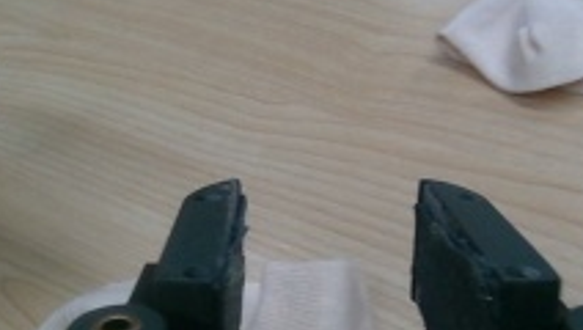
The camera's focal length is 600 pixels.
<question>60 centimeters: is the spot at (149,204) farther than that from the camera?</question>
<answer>No</answer>
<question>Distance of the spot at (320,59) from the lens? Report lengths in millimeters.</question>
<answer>Around 289 millimeters</answer>
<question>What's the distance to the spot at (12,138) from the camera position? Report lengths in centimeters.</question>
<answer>Around 28.7 centimeters</answer>
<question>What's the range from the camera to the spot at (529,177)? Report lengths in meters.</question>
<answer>Around 0.217 meters</answer>
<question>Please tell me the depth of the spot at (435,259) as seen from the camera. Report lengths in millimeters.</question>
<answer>Around 91 millimeters</answer>
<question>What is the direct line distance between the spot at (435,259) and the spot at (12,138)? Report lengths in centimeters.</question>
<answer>Around 25.2 centimeters</answer>
